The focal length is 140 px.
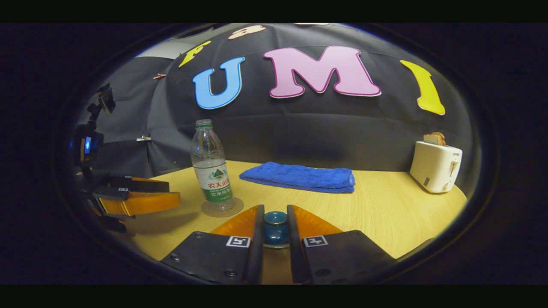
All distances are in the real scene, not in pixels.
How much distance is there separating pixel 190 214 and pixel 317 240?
29.2 centimetres

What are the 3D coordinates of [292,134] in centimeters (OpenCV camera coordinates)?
(6.6, -10.2, 52.0)

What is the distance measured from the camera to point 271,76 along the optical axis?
46.1 cm

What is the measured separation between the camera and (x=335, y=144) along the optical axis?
1.530ft

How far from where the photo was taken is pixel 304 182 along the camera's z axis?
37.9 cm

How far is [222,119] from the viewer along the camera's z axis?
0.61 meters

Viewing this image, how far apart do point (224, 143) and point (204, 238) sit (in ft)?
2.16

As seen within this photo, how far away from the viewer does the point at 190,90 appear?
2.047ft

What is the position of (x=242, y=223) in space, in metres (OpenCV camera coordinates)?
(-0.027, 0.062, 0.098)

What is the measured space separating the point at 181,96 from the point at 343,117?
0.96 m

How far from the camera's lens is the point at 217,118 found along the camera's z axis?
0.61 metres

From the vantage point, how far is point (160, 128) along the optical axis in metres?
0.72

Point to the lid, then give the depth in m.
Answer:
(275, 222), 0.114 m

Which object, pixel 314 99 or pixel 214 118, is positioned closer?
pixel 314 99

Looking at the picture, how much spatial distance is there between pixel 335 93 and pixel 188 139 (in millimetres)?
874

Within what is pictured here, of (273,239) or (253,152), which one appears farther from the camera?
(253,152)

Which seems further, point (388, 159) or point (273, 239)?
point (388, 159)

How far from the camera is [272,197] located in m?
0.33
